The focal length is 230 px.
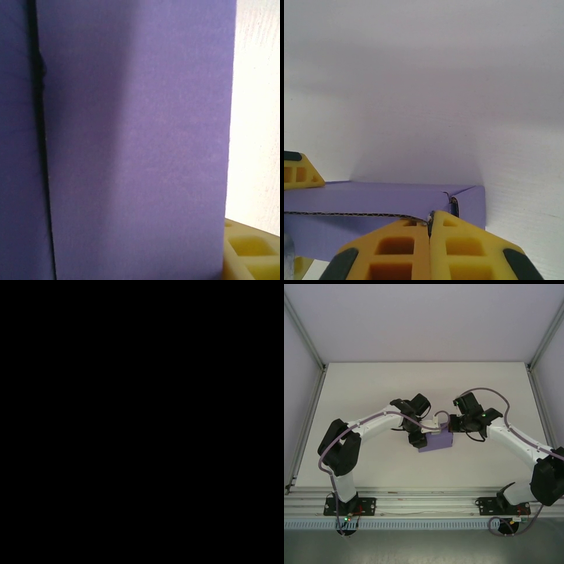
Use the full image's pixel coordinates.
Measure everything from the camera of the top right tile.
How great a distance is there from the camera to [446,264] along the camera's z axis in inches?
2.26

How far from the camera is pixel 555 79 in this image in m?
0.189

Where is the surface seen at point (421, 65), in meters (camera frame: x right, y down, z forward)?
(-0.003, -0.077, 0.235)

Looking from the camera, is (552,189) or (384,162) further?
(384,162)

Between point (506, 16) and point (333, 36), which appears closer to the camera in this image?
point (506, 16)

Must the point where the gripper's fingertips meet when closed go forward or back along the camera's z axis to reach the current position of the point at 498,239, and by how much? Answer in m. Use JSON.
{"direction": "back", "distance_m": 0.025}

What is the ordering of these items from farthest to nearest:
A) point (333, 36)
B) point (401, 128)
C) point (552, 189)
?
point (333, 36), point (401, 128), point (552, 189)

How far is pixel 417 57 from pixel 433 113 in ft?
0.207

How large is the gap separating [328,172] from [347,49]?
0.485ft

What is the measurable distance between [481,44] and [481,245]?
194mm

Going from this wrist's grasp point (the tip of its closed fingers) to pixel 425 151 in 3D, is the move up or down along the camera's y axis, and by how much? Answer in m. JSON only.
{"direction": "up", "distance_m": 0.024}

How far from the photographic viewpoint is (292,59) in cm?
30.2

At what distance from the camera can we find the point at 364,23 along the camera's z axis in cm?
26.2

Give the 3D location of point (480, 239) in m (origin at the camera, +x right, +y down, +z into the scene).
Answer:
(0.018, 0.031, 0.069)

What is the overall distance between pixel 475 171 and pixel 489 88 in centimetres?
7.8

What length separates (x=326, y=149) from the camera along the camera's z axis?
277 mm

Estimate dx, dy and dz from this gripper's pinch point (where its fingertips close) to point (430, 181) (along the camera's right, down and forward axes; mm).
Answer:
(3, 6, 134)

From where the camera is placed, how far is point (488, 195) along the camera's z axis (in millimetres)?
207

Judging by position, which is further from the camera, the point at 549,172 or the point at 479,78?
the point at 479,78

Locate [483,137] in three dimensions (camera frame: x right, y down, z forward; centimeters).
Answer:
(5.6, -0.2, 21.0)

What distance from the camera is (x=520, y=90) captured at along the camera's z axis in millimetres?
199

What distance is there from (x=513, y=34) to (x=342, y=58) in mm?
192

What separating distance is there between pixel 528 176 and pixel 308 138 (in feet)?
0.838

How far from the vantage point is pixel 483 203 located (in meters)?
0.197

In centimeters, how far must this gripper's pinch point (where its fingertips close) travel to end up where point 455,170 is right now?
12.8

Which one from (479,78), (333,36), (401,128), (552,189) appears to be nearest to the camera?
(552,189)

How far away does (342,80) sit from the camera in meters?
0.272
